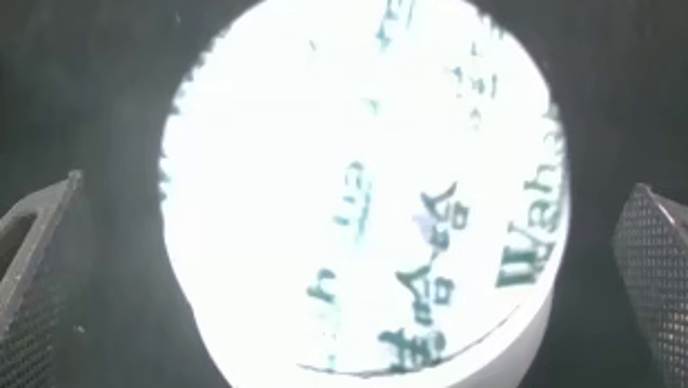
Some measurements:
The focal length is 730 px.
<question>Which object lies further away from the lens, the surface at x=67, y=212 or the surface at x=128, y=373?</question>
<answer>the surface at x=128, y=373</answer>
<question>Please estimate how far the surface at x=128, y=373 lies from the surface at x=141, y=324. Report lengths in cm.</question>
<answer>1.4 cm</answer>
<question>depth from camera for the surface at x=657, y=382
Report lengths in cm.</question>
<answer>18.1 cm</answer>
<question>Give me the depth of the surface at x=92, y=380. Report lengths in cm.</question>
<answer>18.9 cm</answer>
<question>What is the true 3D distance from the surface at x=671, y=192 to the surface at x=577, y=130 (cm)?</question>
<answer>2.9 cm</answer>
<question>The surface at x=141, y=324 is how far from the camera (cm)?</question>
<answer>19.2 cm</answer>
